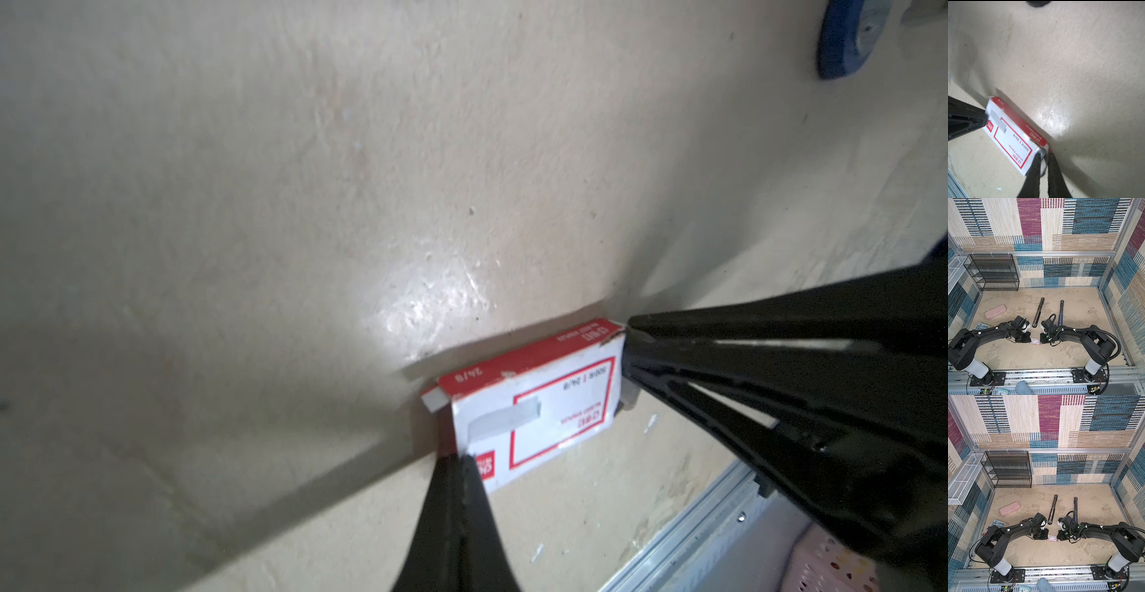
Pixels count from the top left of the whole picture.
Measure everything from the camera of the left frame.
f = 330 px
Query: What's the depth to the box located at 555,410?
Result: 104 mm
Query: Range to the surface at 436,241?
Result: 84 mm
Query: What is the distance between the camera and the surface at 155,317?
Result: 62 mm
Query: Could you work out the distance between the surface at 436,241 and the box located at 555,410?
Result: 62 mm
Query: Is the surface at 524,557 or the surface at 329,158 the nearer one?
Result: the surface at 329,158
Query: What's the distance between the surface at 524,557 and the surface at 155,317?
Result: 165 mm
